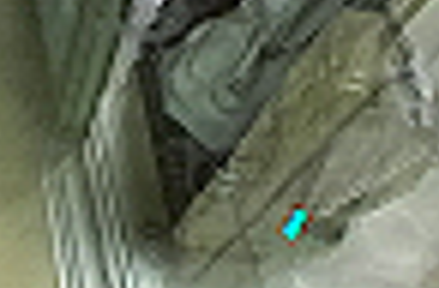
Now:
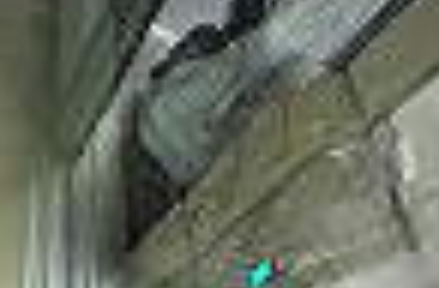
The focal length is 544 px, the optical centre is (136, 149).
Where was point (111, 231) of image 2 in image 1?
[147, 208]
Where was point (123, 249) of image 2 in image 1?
[165, 224]
